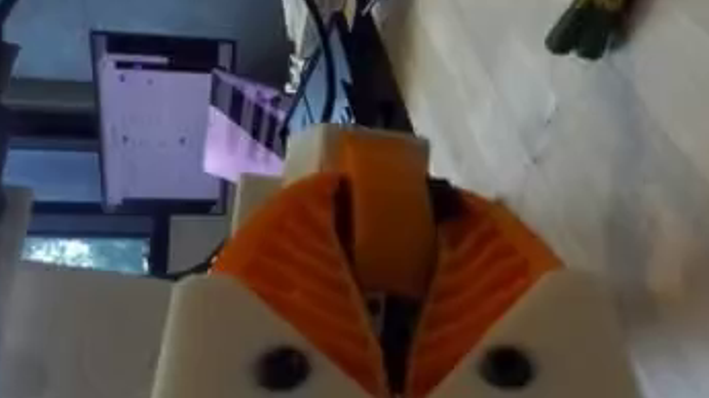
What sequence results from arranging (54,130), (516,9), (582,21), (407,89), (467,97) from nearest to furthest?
(582,21) < (516,9) < (467,97) < (407,89) < (54,130)

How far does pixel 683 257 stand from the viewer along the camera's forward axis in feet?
1.041

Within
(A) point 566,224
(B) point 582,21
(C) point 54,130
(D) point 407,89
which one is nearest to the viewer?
(B) point 582,21

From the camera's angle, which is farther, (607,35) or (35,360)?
(607,35)

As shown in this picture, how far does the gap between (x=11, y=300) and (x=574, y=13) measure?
285mm

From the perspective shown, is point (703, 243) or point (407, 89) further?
point (407, 89)

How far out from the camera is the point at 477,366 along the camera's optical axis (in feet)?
0.427

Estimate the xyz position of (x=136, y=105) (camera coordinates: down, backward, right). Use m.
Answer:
(-0.256, -2.065, -0.593)

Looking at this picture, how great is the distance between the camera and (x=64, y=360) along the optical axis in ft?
0.989

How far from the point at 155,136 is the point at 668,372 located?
1.945m

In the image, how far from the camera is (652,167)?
0.340m

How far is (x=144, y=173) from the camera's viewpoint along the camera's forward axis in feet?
7.178

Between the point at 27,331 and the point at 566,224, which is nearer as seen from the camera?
the point at 27,331

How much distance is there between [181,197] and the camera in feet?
7.348

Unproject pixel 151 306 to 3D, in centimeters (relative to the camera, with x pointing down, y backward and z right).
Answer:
(4.4, -31.1, -8.2)

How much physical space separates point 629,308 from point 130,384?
0.224 m

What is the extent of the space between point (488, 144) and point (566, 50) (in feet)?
0.481

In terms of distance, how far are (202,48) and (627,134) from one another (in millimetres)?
1764

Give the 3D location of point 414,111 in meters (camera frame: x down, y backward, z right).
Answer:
(-0.080, -0.685, 0.055)

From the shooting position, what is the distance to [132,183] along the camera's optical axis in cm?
220.3

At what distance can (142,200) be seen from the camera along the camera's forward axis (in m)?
2.226

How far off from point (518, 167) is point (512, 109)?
0.128 feet

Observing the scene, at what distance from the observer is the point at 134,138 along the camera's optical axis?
2.122 meters
